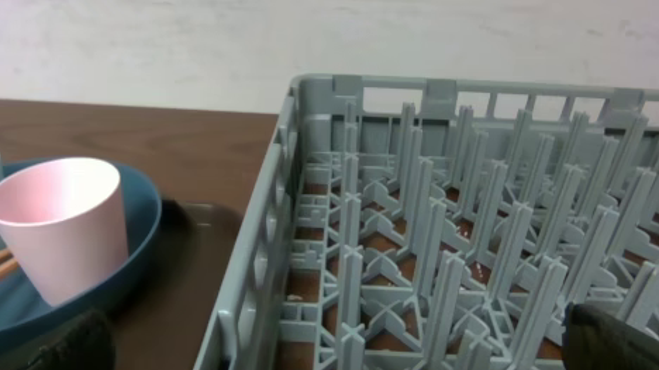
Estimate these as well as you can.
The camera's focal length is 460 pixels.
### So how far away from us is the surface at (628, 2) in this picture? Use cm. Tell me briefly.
Somewhere near 50.7 cm.

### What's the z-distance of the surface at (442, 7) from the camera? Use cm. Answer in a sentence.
It's roughly 52.5 cm from the lens.

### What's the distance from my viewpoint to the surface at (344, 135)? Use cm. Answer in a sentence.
Its depth is about 45.7 cm.

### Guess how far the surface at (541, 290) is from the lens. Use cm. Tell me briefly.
Maybe 25.0 cm.

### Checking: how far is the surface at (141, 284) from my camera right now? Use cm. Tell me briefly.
Roughly 33.9 cm.

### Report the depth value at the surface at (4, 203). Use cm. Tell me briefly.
Roughly 27.9 cm.

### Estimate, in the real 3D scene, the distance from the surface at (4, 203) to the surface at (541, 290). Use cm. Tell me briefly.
About 32.1 cm.

